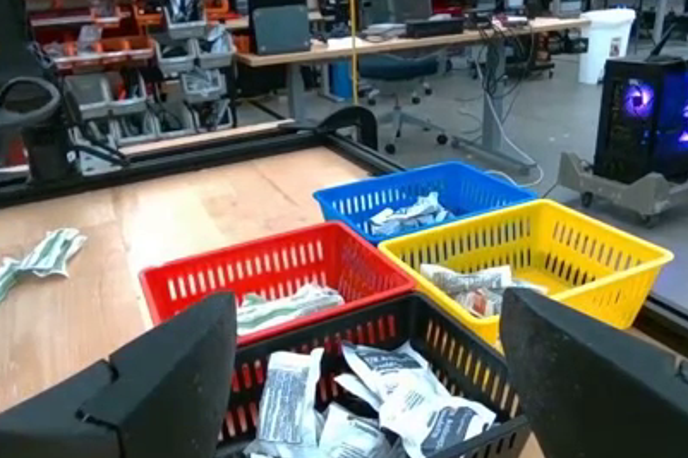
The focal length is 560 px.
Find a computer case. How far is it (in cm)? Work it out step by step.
Position in the image: (666, 102)
Edges: (667, 57), (667, 179)
Size in pixels = 179 − 57 = 122 px
True size ≈ 50.2 cm
Distance = focal length × true size / size in pixels = 560 × 50.2 / 122 = 230.4 cm
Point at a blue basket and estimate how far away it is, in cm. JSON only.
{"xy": [472, 192], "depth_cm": 50.3}
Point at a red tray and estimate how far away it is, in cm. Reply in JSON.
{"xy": [319, 254], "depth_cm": 42.3}
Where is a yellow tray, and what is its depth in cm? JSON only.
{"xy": [594, 265], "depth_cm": 38.8}
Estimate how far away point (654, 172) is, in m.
2.247
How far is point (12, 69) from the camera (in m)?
0.615
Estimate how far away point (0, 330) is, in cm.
42.4
